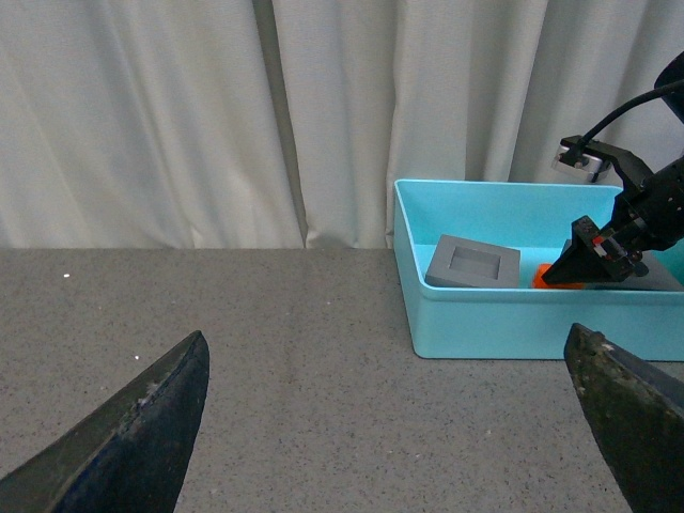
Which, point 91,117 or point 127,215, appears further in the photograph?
point 127,215

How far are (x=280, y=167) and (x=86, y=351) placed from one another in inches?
12.20

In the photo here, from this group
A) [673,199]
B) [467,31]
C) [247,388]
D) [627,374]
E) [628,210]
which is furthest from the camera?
[467,31]

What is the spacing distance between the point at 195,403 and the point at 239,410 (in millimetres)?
331

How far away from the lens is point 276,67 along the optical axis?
504mm

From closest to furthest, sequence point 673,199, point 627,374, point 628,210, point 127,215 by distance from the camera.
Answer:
point 627,374
point 673,199
point 628,210
point 127,215

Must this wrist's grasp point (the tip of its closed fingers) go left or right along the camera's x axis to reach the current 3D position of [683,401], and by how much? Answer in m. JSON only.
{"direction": "right", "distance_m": 0.048}

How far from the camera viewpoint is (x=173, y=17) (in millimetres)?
463

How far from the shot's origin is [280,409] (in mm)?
398

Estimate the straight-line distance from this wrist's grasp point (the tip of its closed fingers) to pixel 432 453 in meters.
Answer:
0.307

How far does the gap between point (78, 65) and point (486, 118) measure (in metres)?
0.489

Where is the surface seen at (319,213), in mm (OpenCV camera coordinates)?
(-30, -67, 579)

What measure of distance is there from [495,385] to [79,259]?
564 mm

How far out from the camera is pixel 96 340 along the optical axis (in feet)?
1.526

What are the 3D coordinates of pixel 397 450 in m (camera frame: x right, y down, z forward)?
(0.048, 0.162, 0.366)

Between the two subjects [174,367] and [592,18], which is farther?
[592,18]

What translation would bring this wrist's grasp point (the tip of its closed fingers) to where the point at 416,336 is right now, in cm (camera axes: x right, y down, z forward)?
(6.7, 5.7, 34.1)

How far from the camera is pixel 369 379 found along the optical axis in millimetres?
430

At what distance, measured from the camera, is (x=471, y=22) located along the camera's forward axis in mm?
460

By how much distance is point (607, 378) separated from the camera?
0.085 metres

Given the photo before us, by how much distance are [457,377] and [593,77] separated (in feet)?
1.325

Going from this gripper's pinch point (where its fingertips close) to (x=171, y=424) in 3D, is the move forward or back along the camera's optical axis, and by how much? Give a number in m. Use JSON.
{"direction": "back", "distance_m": 0.022}

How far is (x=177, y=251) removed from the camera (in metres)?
0.618

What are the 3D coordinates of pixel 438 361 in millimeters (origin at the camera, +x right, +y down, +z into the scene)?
(103, 104, 451)

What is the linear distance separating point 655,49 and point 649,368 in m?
0.616

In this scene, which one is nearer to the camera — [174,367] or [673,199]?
[174,367]

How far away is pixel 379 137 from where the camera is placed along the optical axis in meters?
0.559
